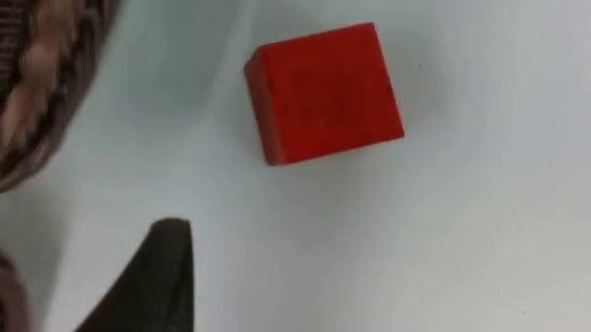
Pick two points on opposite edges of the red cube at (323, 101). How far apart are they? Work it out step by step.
Real size ~ 4.7 cm
Edges: (308, 36), (336, 152)
Size in the image = sqrt((336 - 308)**2 + (152 - 36)**2) = 119 px
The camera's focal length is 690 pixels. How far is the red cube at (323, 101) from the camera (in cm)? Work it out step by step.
Distance from the camera = focal length * real size / size in the image = 690 * 4.7 / 119 = 27.3 cm
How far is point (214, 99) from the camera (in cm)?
31.8
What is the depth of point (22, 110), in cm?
24.9
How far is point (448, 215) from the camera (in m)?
0.317
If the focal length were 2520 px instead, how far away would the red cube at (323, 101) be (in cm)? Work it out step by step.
Distance from the camera = focal length * real size / size in the image = 2520 * 4.7 / 119 = 99.5 cm
